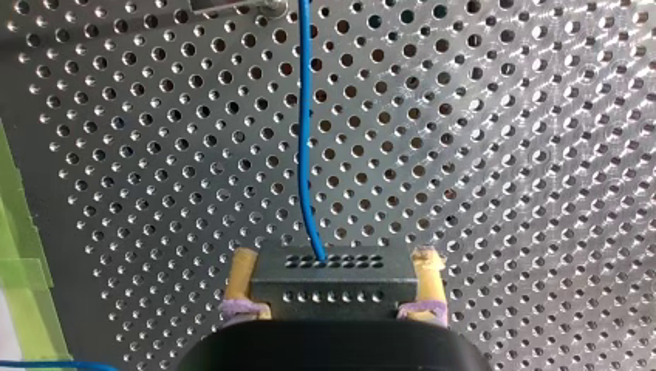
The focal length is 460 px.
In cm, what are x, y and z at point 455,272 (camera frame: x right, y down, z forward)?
(9.4, 5.6, 35.0)

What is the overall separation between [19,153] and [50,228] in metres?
0.058

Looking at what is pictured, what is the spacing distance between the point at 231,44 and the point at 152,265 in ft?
0.577

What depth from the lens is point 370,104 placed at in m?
0.313

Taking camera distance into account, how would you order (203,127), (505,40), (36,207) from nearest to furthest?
(505,40), (203,127), (36,207)

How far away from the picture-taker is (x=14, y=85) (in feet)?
1.028

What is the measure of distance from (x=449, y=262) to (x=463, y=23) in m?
0.166

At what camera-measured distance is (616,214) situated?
32.8 centimetres

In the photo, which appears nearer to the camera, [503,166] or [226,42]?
[226,42]

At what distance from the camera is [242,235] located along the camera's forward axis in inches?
13.56

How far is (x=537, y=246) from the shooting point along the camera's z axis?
1.110 feet

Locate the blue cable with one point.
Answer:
(304,132)

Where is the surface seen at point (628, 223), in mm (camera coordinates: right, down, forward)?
(211, 18, 330)

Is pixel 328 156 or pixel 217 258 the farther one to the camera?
pixel 217 258

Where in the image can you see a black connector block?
(333, 288)

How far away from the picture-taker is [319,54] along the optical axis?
0.981 feet

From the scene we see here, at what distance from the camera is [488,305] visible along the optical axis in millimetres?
356

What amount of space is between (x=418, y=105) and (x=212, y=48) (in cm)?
13.9

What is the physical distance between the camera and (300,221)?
13.35 inches
